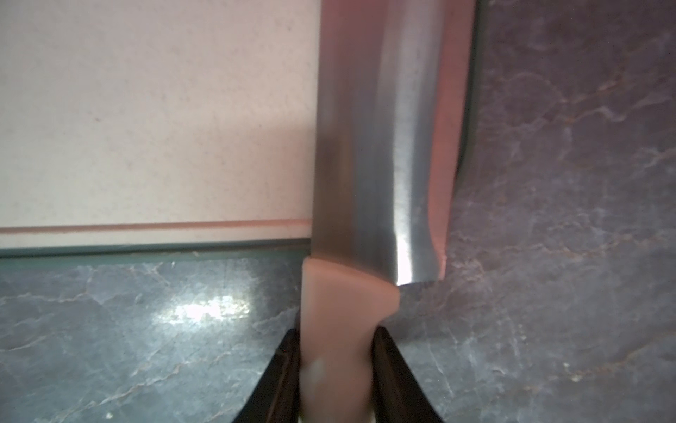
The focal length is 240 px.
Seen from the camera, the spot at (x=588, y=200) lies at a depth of 99 millimeters.
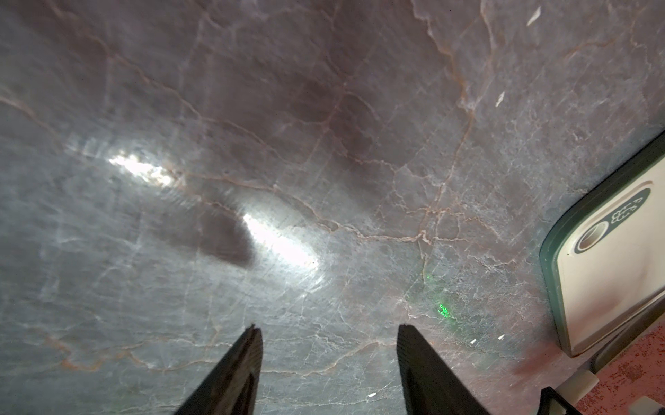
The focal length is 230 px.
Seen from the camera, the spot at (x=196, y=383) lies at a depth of 138 millimeters.
